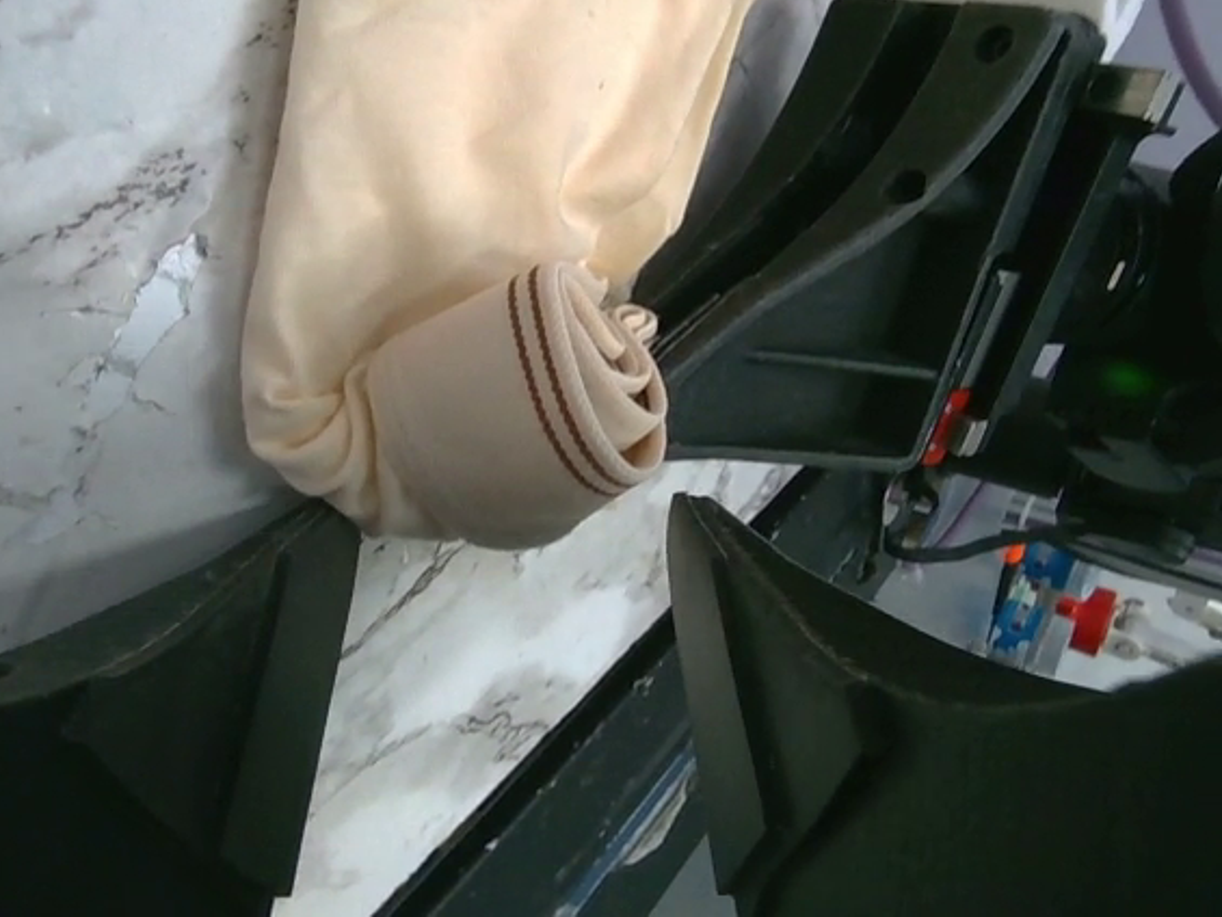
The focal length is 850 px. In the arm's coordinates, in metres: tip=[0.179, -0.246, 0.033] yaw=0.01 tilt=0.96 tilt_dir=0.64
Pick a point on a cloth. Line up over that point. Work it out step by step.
Cloth: at (515, 46)
Spot straight below the gripper: (404, 472)
Offset right in the picture ≈ 0.017 m
Offset up in the picture ≈ 0.077 m
Picture right, in the arm's axes = (cos(yaw), sin(yaw)) = (cos(0.01), sin(0.01)) = (1.000, 0.010)
Picture up, in the arm's axes = (-sin(yaw), cos(yaw)) = (-0.010, 1.000)
Move = offset right × picture right + offset up × picture up = 0.017 × (1.000, 0.010) + 0.077 × (-0.010, 1.000) = (0.016, 0.077) m
New position = tip + move = (0.179, -0.246) + (0.016, 0.077) = (0.195, -0.169) m
Length of the move = √(0.016² + 0.077²) = 0.079 m
Lined up already (within 0.02 m)? 0.079 ≥ 0.02, so no
